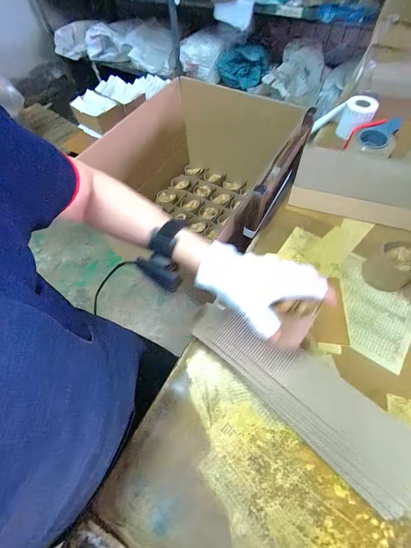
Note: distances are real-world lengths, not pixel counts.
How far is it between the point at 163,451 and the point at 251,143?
3.430 feet

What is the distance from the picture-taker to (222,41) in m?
1.52

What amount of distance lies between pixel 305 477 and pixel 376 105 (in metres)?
0.89

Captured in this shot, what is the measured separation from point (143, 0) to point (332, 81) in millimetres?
1300

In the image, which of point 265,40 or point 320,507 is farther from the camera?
point 265,40

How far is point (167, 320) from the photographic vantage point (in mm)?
1411

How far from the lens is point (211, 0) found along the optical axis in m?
1.37

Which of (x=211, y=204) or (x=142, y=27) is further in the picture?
(x=142, y=27)

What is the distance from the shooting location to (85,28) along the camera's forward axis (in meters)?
1.98

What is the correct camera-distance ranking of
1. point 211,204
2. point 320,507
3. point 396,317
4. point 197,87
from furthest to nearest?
point 211,204, point 197,87, point 396,317, point 320,507

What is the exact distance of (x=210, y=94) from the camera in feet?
2.95

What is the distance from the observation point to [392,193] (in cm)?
68.1

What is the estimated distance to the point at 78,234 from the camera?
1589 millimetres

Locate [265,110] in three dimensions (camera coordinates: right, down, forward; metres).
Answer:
(0.201, -0.545, 0.860)

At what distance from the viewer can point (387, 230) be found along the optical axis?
61.0cm

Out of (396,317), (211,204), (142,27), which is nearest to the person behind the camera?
(396,317)

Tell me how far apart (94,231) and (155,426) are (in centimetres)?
143.9

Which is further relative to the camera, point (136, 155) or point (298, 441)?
point (136, 155)

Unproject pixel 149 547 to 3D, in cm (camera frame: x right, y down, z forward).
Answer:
(-7.7, 37.6, 35.5)

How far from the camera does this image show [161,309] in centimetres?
144.1

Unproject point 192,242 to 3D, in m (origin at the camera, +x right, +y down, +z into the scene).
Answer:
(-0.017, -0.042, 0.347)

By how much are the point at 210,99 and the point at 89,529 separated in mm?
1140

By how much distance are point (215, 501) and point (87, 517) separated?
0.605ft
